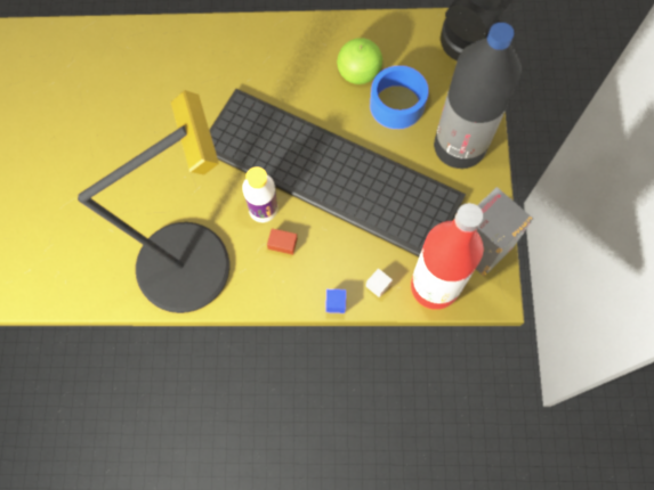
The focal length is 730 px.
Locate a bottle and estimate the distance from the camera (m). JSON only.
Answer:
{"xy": [260, 195], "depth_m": 1.108}

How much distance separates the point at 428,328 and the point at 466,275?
1132 millimetres

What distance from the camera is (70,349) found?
6.821 ft

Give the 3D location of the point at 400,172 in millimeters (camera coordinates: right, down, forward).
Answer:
(119, -119, 1208)

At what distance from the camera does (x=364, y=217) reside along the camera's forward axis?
1182 millimetres

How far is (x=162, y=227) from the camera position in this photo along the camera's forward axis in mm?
1181

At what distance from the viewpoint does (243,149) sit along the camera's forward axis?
1224 mm

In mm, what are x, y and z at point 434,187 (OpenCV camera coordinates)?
(174, -93, 1199)

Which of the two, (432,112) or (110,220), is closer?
(110,220)

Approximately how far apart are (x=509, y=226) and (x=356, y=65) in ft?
1.257

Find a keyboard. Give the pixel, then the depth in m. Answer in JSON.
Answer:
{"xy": [333, 172], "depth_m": 1.209}

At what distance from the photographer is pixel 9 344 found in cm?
208.4

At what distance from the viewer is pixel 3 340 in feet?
6.851

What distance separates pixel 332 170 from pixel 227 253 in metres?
0.222

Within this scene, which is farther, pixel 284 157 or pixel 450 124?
pixel 284 157

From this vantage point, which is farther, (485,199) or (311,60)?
(311,60)

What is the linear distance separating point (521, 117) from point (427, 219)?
1.277m

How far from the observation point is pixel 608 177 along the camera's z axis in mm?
1565

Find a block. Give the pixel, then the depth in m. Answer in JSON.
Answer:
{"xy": [378, 283], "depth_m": 1.134}

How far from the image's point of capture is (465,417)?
201.6 cm
